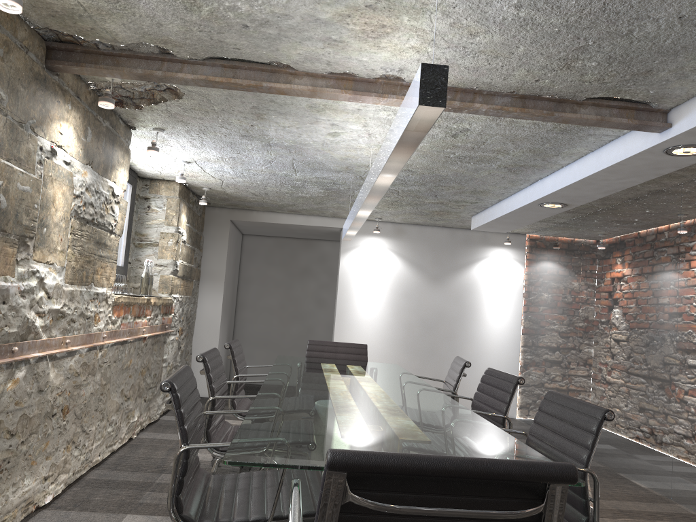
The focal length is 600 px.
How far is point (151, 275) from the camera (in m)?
4.885
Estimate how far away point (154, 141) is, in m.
3.820
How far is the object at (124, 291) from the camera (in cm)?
440.9
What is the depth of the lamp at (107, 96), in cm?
295.4
